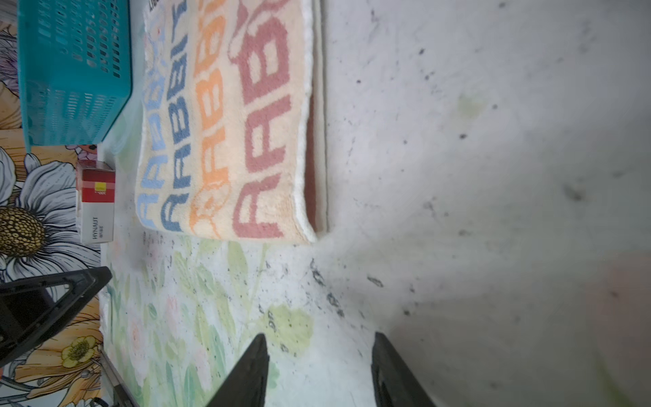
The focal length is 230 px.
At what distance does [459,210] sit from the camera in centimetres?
8.2

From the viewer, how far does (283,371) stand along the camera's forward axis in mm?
142

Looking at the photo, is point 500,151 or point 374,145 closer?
point 500,151

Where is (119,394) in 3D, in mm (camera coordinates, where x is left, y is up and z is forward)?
(361, -301, 409)

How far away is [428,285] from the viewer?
8.9 centimetres

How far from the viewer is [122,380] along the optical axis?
43.3 cm

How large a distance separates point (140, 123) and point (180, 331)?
274 millimetres

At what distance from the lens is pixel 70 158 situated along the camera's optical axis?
559 millimetres

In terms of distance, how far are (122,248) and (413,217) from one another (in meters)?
0.503

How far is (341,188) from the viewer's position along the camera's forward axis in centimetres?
11.3

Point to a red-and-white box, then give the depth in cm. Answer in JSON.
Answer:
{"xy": [96, 197], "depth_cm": 41.7}

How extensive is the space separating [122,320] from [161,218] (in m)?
0.340

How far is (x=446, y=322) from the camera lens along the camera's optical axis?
0.085 m

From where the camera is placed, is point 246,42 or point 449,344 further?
point 246,42

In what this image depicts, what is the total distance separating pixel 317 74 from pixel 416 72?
0.166 ft

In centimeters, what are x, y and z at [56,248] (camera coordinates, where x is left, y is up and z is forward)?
(61.3, -6.8, 53.0)

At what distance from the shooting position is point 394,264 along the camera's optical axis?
0.097m

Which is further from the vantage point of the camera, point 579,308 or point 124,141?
point 124,141
